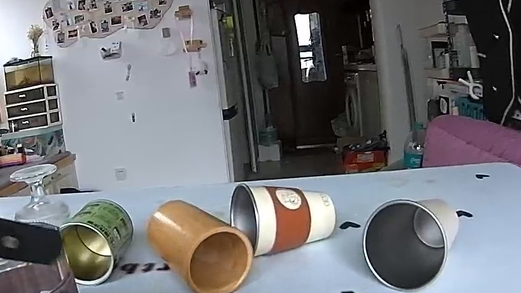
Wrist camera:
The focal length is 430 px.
Q1. If someone at the camera is told to take the rightmost of the two, which do they pick, the steel-lined cream cup @ 279,220 or the green tin cup @ 99,233?
Options: the green tin cup | the steel-lined cream cup
A1. the steel-lined cream cup

Q2. If the green tin cup @ 99,233 and the steel-lined cream cup @ 279,220 swapped places, would the green tin cup @ 99,233 end up farther left in the picture?
Options: no | yes
A2. no

